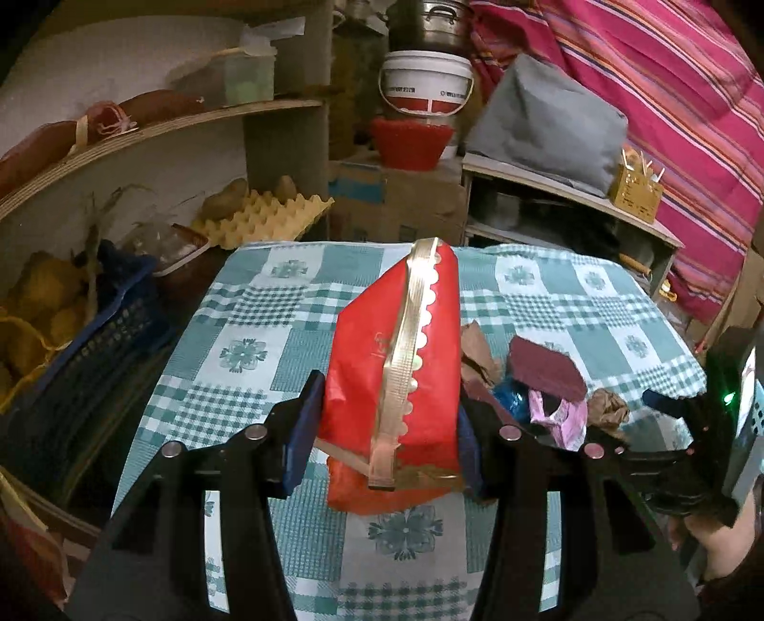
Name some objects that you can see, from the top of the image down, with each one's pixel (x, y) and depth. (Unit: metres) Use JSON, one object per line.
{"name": "white bucket", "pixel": [413, 82], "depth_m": 0.709}
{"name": "gray fabric bag", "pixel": [538, 119], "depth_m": 0.628}
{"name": "red plastic bowl", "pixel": [412, 145], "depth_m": 0.665}
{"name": "yellow egg carton", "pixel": [263, 217], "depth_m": 0.612}
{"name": "crumpled brown paper", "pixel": [477, 363], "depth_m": 0.212}
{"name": "maroon sponge", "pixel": [542, 369], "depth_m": 0.183}
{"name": "blue plastic wrapper", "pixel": [512, 394], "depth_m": 0.189}
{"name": "orange cloth", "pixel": [348, 491], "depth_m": 0.152}

